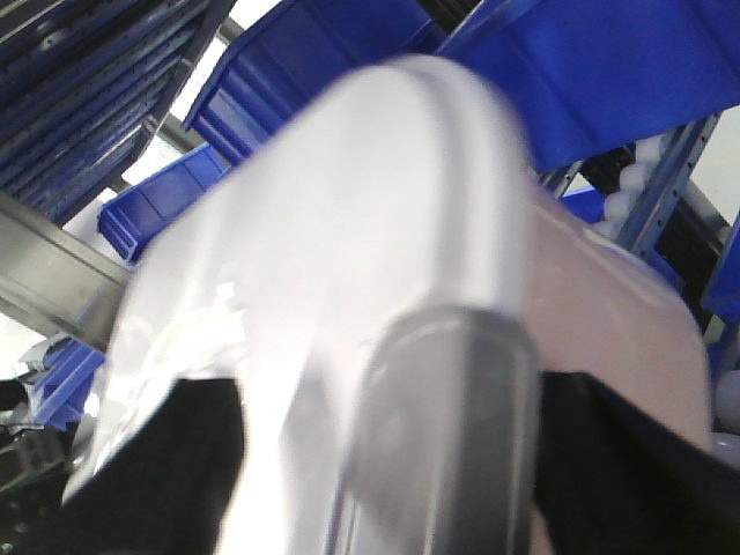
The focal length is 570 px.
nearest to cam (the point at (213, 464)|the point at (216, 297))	point at (213, 464)
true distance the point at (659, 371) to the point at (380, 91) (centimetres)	10.8
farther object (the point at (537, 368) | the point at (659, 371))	point at (659, 371)
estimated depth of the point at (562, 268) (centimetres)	13.8
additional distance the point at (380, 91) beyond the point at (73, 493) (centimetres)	7.0
